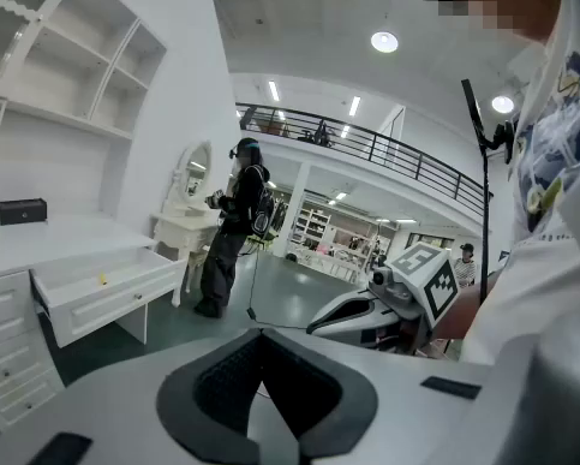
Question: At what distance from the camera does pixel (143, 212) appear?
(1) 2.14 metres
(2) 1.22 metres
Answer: (2)

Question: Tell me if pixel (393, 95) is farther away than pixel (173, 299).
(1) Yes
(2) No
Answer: (1)

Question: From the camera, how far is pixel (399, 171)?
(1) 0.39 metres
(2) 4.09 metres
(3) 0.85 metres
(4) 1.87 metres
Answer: (2)

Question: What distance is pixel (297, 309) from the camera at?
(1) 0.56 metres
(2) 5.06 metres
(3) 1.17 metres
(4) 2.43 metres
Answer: (4)

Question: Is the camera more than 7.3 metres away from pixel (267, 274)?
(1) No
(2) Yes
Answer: (1)

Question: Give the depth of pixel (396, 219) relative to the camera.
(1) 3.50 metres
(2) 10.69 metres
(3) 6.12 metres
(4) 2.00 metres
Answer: (3)

